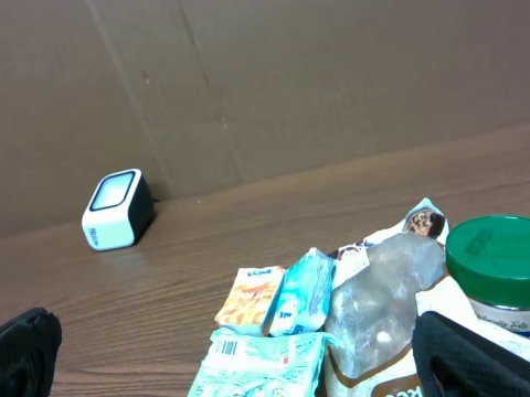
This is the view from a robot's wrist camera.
how far left or right do the fingers have to go to be in line with the green-lidded jar at (x=509, y=253)
Options: left: 0.16m | right: 0.16m
right: 0.16m
how far left or right do the fingers have to go to be in line with the teal packet at (x=306, y=290)
Options: right: 0.05m | left: 0.05m
right: 0.05m
what's the forward distance to the green-lidded jar at (x=509, y=253) from the fingertips along the gripper's axis
Options: 0.11m | 0.06m
0.11m
What's the approach distance from the fingertips to the teal packet at (x=306, y=290)?
Options: 0.17m | 0.30m
0.17m
